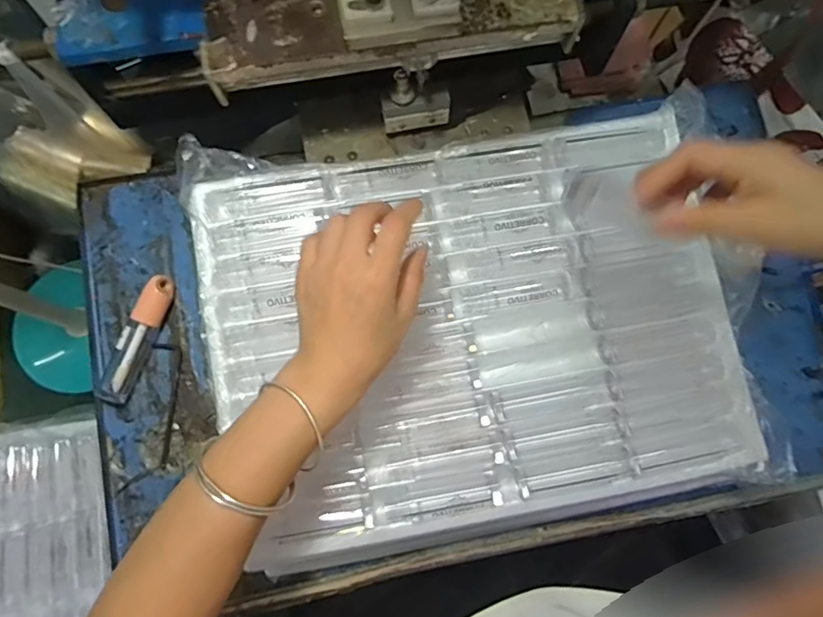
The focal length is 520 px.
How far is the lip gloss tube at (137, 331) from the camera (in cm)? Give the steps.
Edges: (166, 275), (109, 402)
True span ≈ 12.3 cm
Span in pixels = sqrt((166 - 109)^2 + (402 - 275)^2) = 139 px
Depth = focal length * true span / span in pixels = 520 * 12.3 / 139 = 46.0 cm
